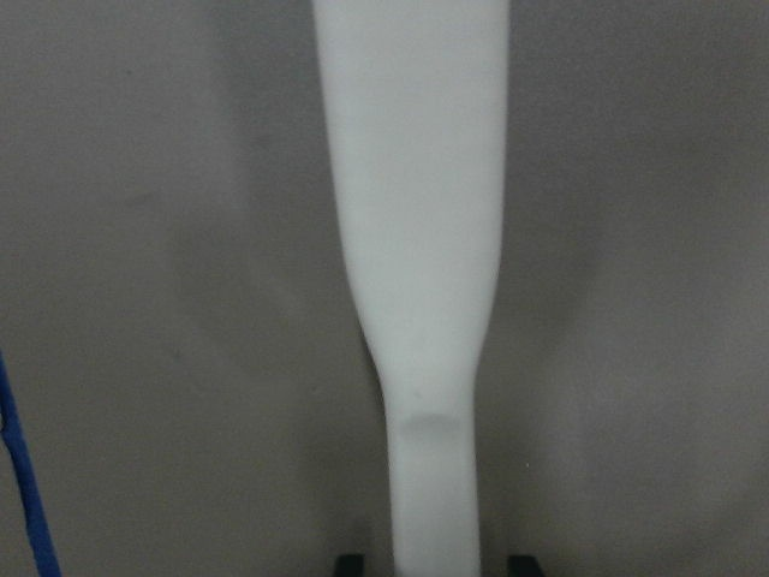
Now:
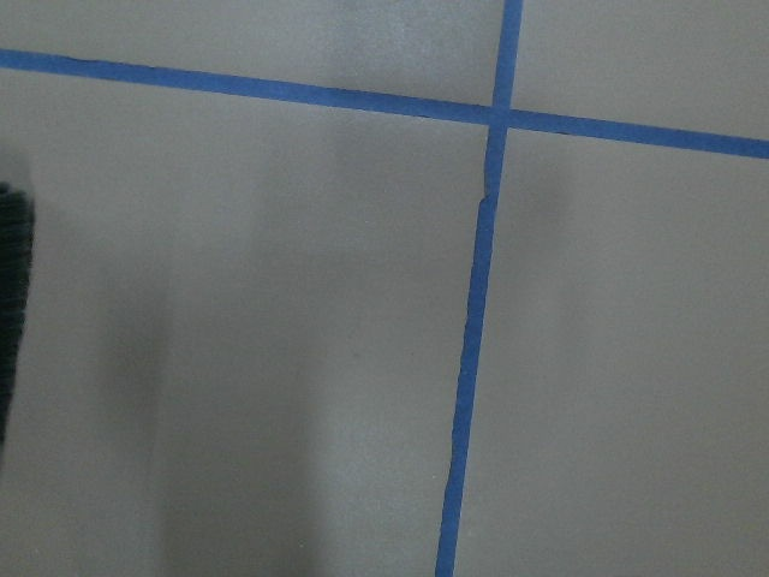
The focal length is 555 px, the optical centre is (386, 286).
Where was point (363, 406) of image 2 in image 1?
out of view
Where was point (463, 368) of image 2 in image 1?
out of view
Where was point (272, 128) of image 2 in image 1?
out of view
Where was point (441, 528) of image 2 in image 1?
out of view
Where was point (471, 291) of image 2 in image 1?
out of view
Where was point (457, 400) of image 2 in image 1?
out of view
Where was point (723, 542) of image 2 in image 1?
out of view
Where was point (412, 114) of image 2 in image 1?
out of view
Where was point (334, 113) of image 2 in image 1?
out of view
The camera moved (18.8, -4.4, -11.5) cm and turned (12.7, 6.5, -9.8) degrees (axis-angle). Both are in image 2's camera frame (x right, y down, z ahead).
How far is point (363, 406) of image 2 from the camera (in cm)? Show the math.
Match in image 1: out of view, so can't triangulate
Depth ≈ 30.7 cm
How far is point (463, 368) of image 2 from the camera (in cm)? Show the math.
Match in image 1: out of view, so can't triangulate
Depth ≈ 30.8 cm
